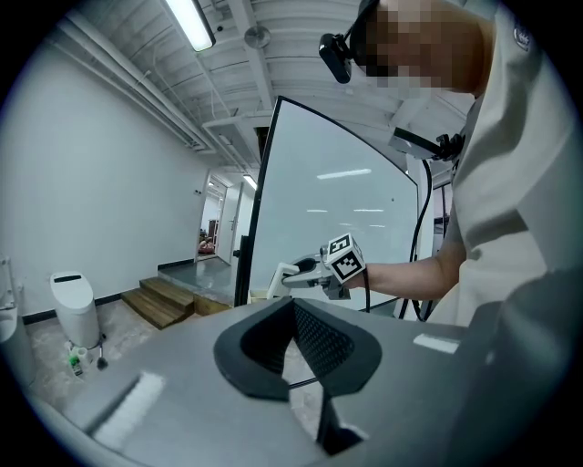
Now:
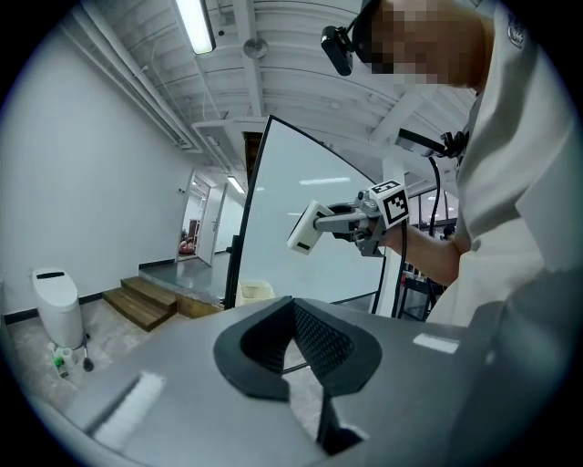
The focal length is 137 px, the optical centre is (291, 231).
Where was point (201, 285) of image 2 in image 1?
[220, 285]
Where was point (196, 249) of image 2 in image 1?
[215, 248]
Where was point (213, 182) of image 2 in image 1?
[230, 182]
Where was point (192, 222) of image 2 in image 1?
[211, 222]
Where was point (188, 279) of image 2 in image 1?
[208, 279]
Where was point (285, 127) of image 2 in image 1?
[298, 108]
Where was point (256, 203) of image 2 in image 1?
[268, 196]
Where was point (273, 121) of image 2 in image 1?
[283, 104]
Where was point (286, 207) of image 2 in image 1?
[305, 199]
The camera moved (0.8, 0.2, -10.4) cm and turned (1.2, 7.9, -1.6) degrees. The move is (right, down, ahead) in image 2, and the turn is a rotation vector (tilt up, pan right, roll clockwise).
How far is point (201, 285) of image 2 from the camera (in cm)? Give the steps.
In image 1: (220, 285)
Lens distortion: too large to triangulate
Estimated depth ≈ 175.3 cm
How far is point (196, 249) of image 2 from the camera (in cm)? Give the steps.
In image 1: (215, 248)
Lens distortion: too large to triangulate
Estimated depth ≈ 317.9 cm
